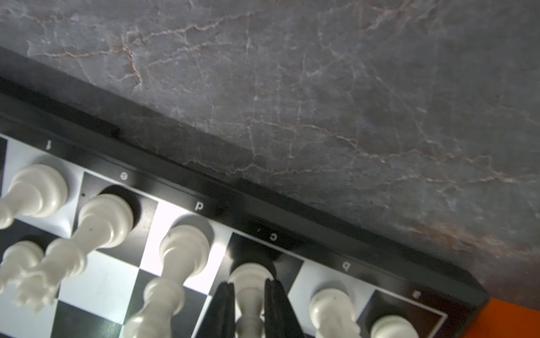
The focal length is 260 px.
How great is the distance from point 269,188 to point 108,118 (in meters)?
0.08

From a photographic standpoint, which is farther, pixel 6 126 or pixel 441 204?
pixel 441 204

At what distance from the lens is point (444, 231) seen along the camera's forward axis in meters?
0.13

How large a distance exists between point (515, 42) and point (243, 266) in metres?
0.13

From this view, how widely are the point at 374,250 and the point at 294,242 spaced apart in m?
0.03

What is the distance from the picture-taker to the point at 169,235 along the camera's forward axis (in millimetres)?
99

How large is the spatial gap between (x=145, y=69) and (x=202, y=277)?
0.280 ft

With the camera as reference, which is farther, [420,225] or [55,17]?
[420,225]

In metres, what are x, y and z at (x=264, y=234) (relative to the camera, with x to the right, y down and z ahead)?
(-0.003, 0.024, 0.106)

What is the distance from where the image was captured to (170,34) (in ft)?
0.32

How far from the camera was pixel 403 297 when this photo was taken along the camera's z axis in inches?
4.59

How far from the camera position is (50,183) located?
92mm

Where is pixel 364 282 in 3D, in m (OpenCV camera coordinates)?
(0.038, 0.043, 0.114)

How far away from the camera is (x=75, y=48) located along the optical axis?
97 millimetres

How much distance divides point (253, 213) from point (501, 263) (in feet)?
0.39

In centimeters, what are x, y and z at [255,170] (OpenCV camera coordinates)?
(-0.7, 0.0, 11.6)

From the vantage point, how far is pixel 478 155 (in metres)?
0.12

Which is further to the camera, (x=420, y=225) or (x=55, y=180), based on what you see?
(x=420, y=225)

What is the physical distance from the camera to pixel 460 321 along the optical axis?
121 mm

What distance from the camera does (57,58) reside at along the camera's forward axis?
0.10 meters
